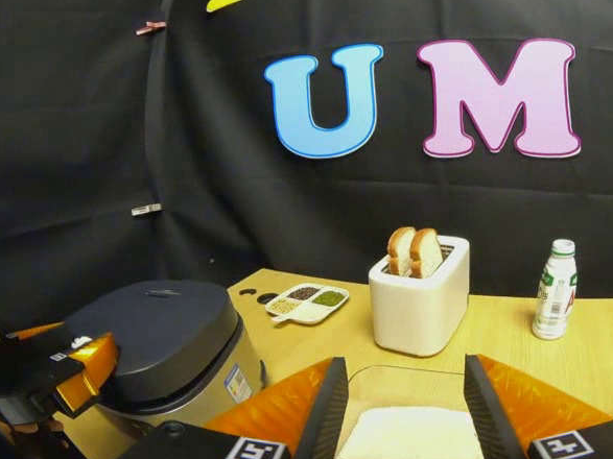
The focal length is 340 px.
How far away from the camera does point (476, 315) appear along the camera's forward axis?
59.8 centimetres

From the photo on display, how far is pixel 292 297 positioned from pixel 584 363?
62.0 cm

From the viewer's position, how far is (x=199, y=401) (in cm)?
28.1

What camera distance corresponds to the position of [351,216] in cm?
85.7

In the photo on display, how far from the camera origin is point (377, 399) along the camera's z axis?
16.73 inches

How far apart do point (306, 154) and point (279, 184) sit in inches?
4.95

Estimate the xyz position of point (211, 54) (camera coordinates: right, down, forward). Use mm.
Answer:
(-330, -577, 869)

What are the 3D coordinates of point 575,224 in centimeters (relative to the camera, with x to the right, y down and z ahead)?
(61.1, -0.4, 59.0)

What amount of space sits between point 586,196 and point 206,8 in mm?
1254

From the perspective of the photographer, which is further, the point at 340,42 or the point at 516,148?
the point at 340,42

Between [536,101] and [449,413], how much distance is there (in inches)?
28.12

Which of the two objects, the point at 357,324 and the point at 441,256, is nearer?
the point at 441,256

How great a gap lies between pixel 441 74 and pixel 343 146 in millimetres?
311

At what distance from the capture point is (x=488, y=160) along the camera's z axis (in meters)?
0.66

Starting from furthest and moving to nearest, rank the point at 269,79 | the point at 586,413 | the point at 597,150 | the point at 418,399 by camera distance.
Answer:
the point at 269,79 > the point at 597,150 > the point at 418,399 > the point at 586,413

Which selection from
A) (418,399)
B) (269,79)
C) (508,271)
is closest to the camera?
(418,399)

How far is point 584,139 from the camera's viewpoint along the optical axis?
20.69 inches

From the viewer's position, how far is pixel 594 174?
0.54 m

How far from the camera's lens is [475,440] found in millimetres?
282

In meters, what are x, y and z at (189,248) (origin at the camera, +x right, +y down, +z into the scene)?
(-0.376, 0.071, 1.022)

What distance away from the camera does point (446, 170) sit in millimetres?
709

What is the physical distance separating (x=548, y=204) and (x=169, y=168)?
1.05 meters

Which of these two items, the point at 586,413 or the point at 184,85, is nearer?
the point at 586,413
